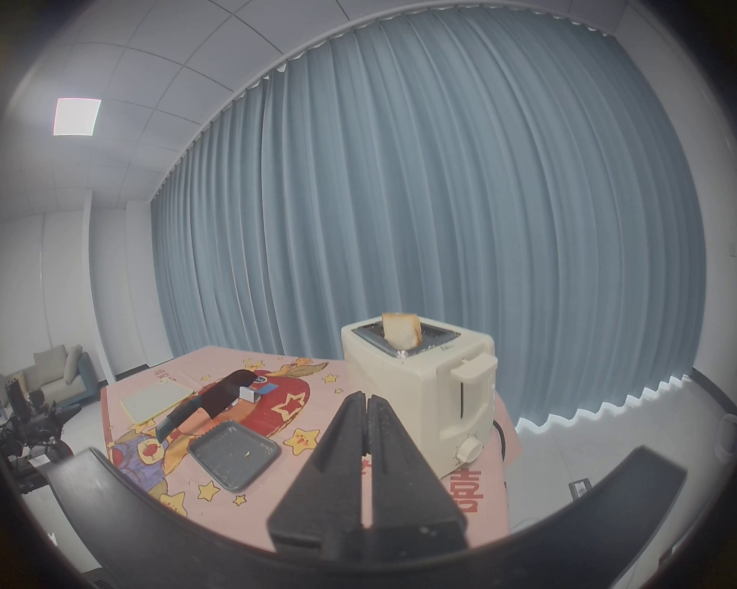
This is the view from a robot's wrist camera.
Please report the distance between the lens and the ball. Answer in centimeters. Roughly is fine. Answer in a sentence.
No ball in view, so I can't say.

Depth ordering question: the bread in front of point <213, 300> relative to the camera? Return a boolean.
True

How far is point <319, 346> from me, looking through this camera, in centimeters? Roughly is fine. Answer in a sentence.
Point <319, 346> lies at roughly 122 cm from the camera.

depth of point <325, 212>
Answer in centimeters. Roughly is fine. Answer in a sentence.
The picture puts point <325, 212> at a depth of 105 cm.

